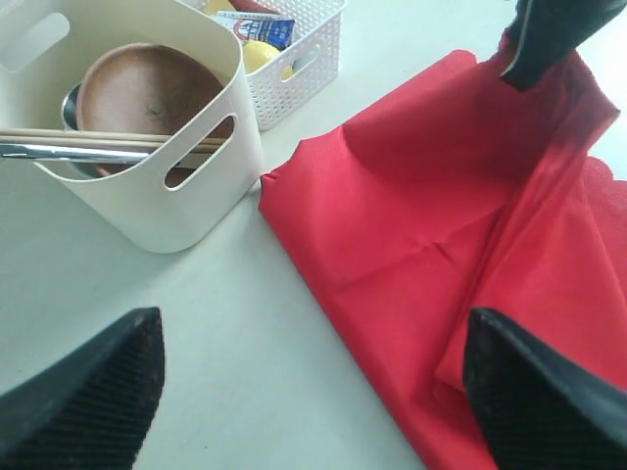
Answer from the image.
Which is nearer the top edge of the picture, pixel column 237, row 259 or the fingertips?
Pixel column 237, row 259 is nearer the top of the picture than the fingertips.

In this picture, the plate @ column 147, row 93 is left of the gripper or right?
From what I can see, left.

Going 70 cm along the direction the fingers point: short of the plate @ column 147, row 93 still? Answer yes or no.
No

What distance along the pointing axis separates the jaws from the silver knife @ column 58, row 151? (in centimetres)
Around 23.7 cm forward.

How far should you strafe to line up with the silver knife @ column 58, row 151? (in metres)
Should be 0.181 m to the left.

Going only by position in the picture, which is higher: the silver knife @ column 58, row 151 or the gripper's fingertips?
In the picture, the silver knife @ column 58, row 151 appears higher than the gripper's fingertips.

